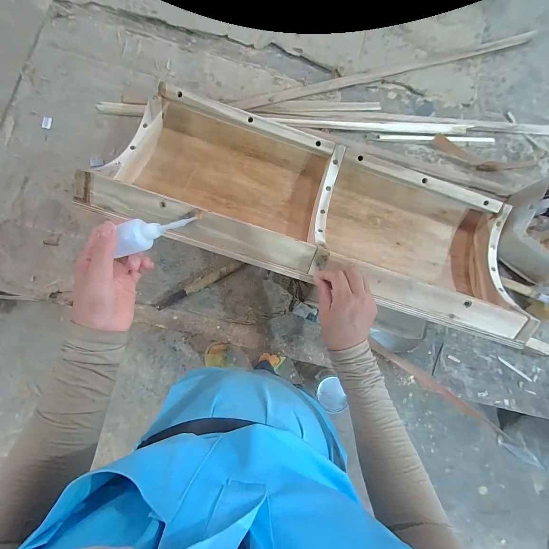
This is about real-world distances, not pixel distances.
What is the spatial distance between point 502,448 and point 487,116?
5.240 ft

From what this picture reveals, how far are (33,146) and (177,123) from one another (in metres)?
0.27

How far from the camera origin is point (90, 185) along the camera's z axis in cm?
36.1

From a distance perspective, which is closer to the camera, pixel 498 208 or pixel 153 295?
pixel 153 295

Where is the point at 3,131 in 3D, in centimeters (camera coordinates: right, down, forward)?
(-51.0, -26.6, 49.8)

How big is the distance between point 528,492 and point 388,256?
177.6cm

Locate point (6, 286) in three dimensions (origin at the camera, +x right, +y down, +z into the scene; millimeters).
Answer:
(-466, 23, 446)

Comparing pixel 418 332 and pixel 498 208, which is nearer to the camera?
pixel 418 332

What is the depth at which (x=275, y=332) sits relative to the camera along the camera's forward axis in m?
0.50

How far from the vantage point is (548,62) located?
0.72 metres

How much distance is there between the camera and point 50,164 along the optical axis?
0.50 meters

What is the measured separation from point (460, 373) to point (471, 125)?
56.3 cm

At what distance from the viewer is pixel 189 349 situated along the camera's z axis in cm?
125.2

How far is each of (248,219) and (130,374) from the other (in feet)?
3.61

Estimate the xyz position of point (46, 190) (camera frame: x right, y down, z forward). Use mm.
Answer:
(-425, -155, 491)

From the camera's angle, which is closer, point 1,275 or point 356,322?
point 356,322

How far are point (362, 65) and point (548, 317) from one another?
0.67 meters

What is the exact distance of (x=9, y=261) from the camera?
17.99 inches

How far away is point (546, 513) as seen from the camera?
1335 millimetres

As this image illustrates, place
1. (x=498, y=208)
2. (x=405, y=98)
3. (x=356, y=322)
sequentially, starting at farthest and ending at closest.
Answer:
1. (x=405, y=98)
2. (x=498, y=208)
3. (x=356, y=322)

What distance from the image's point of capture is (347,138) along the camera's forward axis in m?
0.60

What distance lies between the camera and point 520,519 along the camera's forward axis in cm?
131.2

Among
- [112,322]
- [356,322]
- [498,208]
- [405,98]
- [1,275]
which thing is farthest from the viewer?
[405,98]
